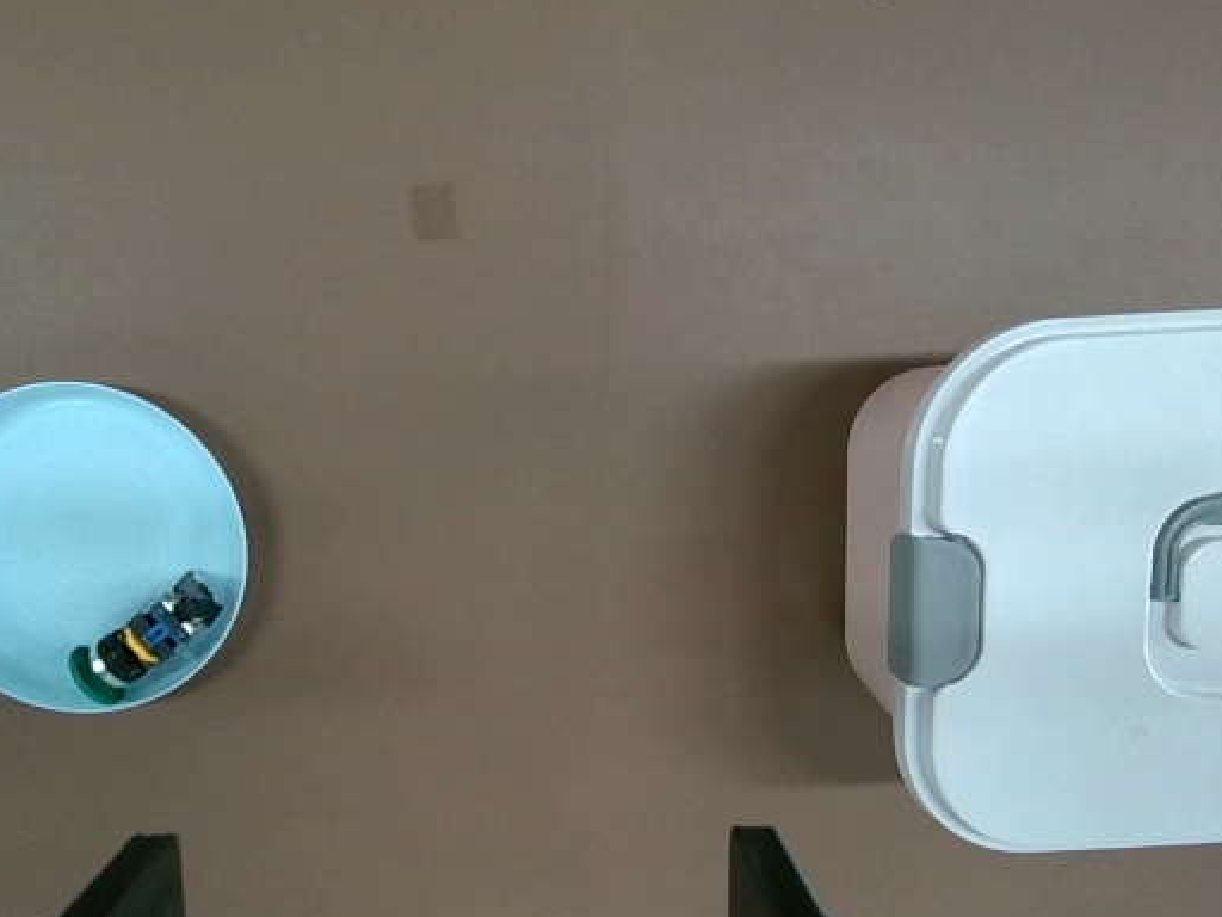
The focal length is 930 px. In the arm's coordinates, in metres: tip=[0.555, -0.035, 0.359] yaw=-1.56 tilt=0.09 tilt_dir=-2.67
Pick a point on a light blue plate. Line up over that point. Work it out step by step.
Light blue plate: pixel (65, 500)
Where the gripper would land: (476, 498)
Offset right in the picture ≈ -0.230 m
Offset up in the picture ≈ 0.003 m
Picture right, in the arm's axes = (cos(yaw), sin(yaw)) = (cos(-1.56), sin(-1.56)) = (0.011, -1.000)
Picture up, in the arm's axes = (-sin(yaw), cos(yaw)) = (1.000, 0.011)
Move = offset right × picture right + offset up × picture up = -0.230 × (0.011, -1.000) + 0.003 × (1.000, 0.011) = (0.000, 0.230) m
Target = tip + move = (0.555, -0.035) + (0.000, 0.230) = (0.555, 0.195) m
Length of the move = √(0.000² + 0.230²) = 0.230 m
Lined up before the move (within 0.02 m)? 0.230 ≥ 0.02, so no
